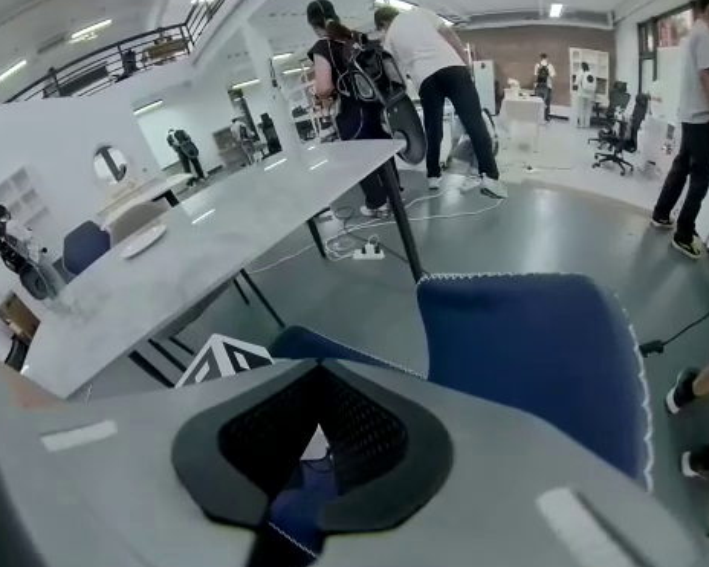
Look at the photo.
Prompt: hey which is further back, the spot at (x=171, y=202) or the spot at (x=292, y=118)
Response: spot at (x=292, y=118)

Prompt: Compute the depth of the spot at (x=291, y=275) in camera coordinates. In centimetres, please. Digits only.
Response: 135

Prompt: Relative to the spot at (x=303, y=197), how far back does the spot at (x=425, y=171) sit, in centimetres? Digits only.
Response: 173

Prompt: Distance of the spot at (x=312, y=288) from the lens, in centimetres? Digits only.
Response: 125

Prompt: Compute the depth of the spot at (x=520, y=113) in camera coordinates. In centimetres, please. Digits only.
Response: 245

